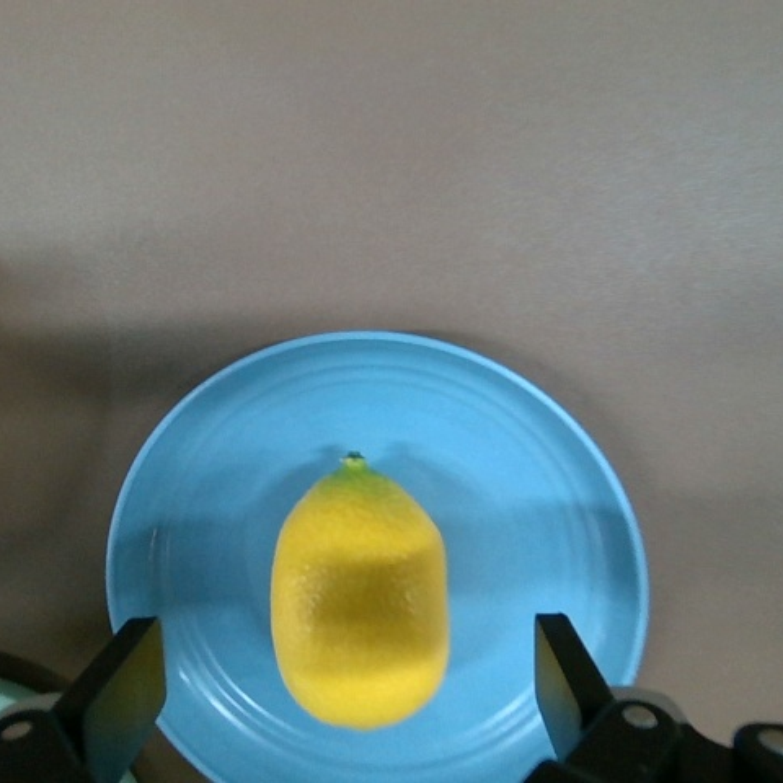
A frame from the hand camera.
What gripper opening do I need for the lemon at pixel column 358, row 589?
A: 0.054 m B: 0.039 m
A
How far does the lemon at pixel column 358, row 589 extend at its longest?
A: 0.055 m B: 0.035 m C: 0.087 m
C
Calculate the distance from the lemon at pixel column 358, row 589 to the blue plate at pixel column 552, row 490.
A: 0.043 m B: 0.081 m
B
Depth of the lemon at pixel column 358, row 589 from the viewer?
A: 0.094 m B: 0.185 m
B
